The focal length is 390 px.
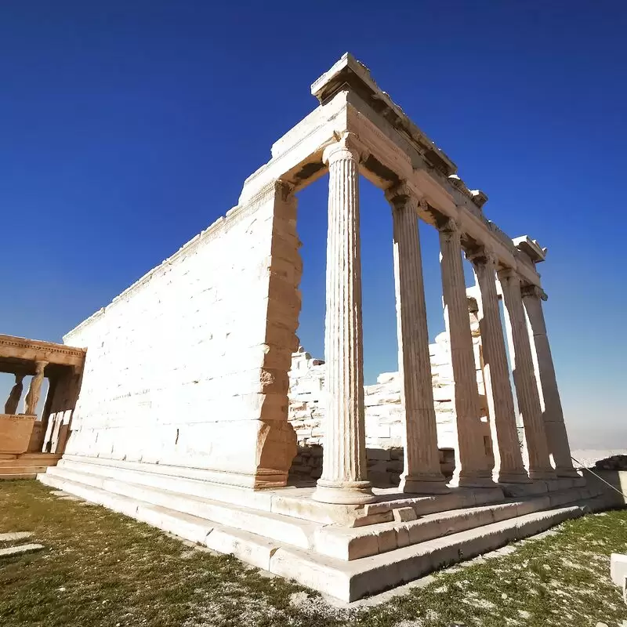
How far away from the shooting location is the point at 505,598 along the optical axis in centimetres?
371

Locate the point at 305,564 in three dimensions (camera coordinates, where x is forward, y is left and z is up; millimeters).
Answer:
(3953, 83, -2519)

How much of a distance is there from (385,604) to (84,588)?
283cm

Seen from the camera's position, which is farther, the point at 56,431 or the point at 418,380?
the point at 56,431

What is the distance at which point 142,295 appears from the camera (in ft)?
44.1

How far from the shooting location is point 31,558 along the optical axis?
4648 millimetres

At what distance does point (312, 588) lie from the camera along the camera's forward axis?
377cm

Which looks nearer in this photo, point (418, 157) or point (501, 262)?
point (418, 157)

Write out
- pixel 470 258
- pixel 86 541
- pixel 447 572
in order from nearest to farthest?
pixel 447 572 → pixel 86 541 → pixel 470 258

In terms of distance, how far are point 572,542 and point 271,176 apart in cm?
838

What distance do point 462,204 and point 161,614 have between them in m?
10.4

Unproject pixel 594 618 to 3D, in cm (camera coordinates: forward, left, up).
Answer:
(341, -243, -264)

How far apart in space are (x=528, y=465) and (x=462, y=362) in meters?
4.22

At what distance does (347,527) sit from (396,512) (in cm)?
89

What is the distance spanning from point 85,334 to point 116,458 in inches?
362

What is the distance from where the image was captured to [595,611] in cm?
355

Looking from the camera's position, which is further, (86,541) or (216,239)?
(216,239)

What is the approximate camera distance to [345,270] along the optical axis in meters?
6.07

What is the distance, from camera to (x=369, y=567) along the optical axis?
3797mm

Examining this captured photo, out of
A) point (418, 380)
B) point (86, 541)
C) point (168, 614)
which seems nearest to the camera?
point (168, 614)

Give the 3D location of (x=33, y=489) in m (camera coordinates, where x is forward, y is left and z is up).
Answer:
(11.31, 8.04, -5.05)

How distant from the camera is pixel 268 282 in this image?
24.4 feet

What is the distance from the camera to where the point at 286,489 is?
6426 mm
